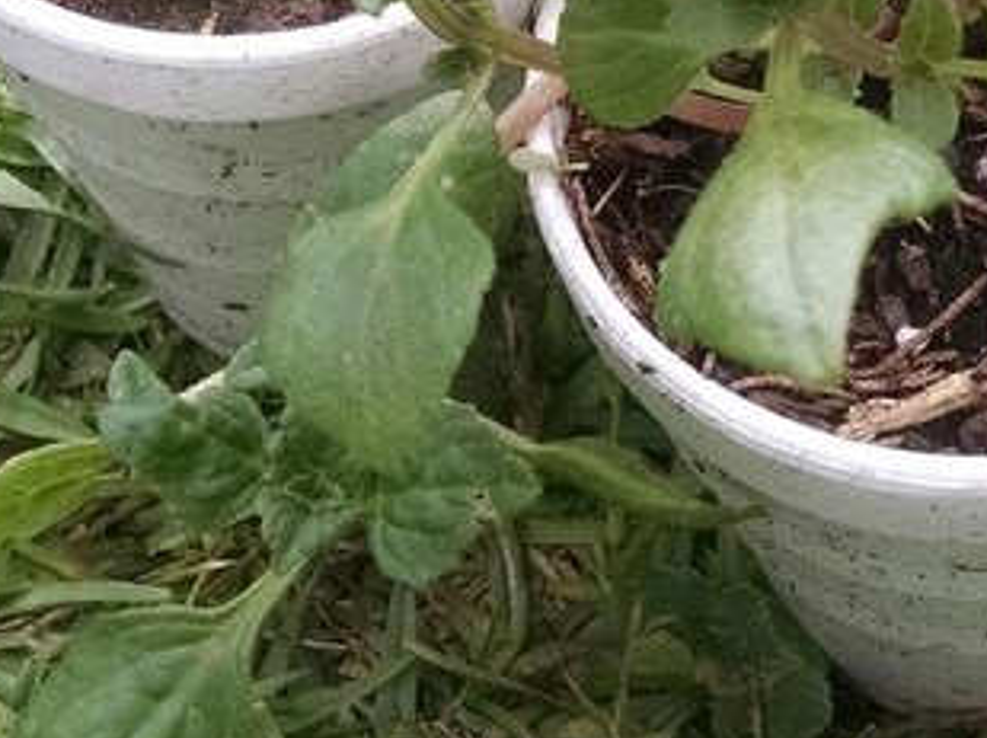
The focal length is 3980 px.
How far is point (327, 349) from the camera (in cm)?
38.8
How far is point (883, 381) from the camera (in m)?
0.416
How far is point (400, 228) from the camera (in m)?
0.391
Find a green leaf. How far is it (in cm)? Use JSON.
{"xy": [388, 282], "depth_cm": 38.7}
